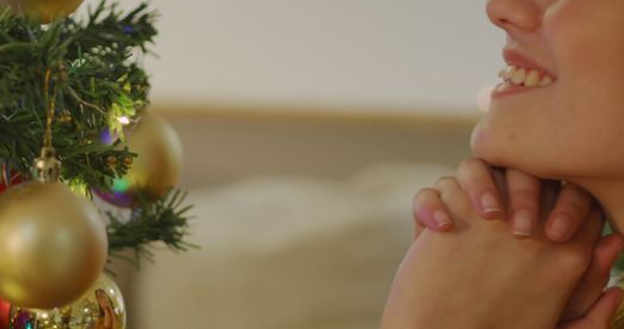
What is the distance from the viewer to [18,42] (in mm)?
689

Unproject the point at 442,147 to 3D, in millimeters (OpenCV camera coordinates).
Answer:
(232, -30, 2074)

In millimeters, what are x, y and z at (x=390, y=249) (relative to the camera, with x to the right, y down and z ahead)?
(118, 128, 1774)

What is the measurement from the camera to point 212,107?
76.7 inches

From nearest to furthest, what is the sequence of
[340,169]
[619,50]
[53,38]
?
[53,38] → [619,50] → [340,169]

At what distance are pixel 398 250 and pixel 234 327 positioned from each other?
0.90ft

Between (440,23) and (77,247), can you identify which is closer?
(77,247)

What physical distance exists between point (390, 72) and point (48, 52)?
1356mm

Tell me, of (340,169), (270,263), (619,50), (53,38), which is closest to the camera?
(53,38)

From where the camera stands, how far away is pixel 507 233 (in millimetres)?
1066

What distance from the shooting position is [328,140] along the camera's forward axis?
6.66 ft

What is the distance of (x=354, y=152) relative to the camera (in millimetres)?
2042

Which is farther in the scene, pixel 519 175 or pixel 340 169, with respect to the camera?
pixel 340 169

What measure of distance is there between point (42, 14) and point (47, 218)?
0.61 ft

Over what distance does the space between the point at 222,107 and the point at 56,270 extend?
1.23 meters

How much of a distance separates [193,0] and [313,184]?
14.4 inches

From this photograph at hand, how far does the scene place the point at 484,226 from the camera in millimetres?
1070

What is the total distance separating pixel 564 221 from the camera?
105 centimetres

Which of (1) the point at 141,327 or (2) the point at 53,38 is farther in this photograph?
(1) the point at 141,327

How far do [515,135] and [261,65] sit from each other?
1.03 metres

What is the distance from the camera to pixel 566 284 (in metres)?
1.06

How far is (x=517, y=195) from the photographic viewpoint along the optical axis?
1050 millimetres

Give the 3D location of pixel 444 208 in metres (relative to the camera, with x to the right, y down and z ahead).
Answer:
(0.12, 0.04, 1.09)
